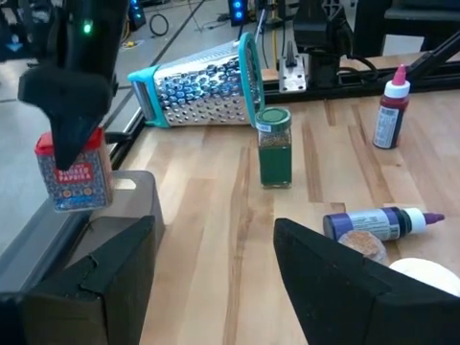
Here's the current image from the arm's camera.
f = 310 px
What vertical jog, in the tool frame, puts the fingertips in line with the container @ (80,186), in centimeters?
Down 6.6 cm.
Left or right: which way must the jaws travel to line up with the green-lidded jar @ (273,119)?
Right.
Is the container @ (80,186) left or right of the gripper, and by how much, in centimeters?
Left 12.4 cm.
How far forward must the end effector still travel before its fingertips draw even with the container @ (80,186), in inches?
8.1 in.
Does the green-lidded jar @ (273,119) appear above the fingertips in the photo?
Yes.
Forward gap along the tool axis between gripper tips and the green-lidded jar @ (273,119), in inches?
11.3 in.
